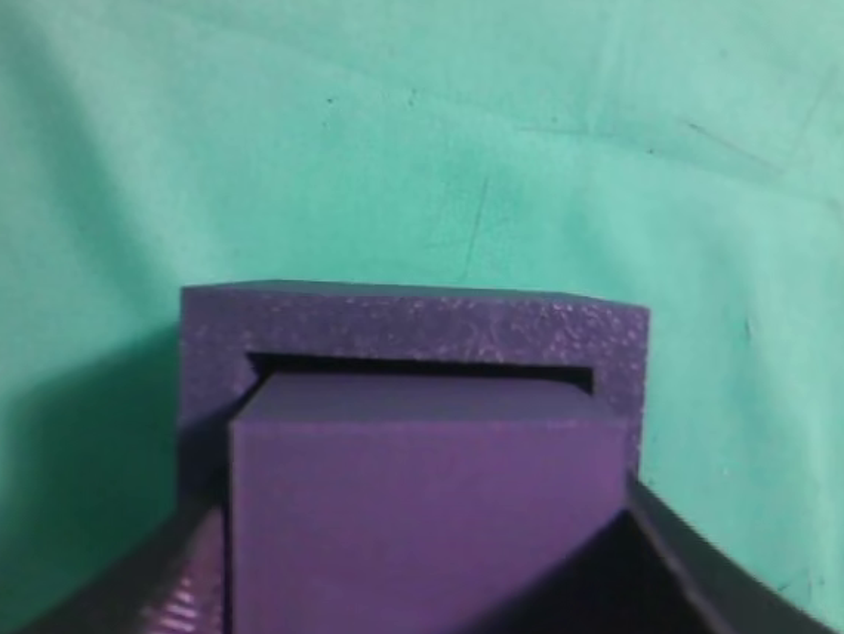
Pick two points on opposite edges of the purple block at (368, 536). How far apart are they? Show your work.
Real size: about 4.8 cm
Edge pixels: (233, 536), (591, 536)
Apparent size = 591 - 233 = 358 px
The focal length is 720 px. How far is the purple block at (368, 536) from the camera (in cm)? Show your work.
Depth = focal length * real size / apparent size = 720 * 4.8 / 358 = 9.7 cm
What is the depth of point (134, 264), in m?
0.21
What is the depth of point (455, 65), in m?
0.20
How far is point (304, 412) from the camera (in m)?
0.10
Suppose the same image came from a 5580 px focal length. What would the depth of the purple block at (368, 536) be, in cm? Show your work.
Depth = focal length * real size / apparent size = 5580 * 4.8 / 358 = 74.8 cm
